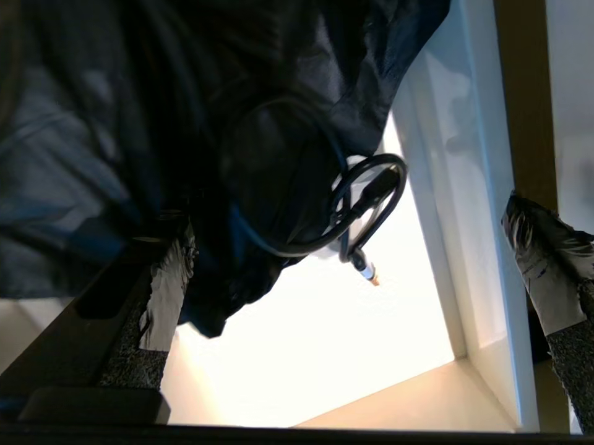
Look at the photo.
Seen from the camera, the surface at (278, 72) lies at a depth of 12.8 cm.
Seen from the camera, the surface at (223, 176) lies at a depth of 12.9 cm.
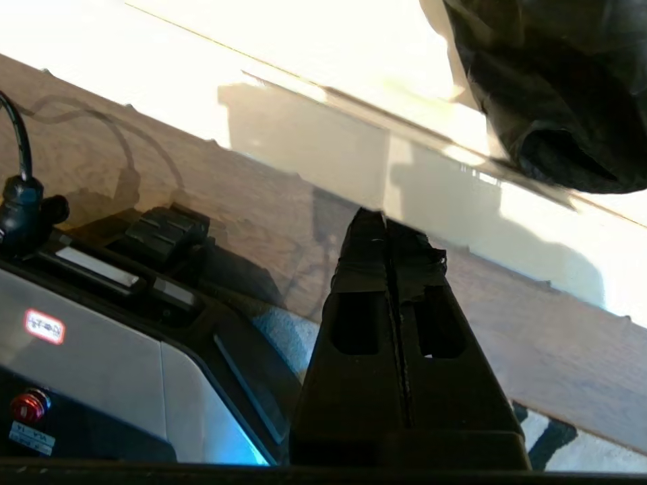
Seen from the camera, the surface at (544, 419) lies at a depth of 57.2 cm.
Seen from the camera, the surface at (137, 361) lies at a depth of 33.8 cm.
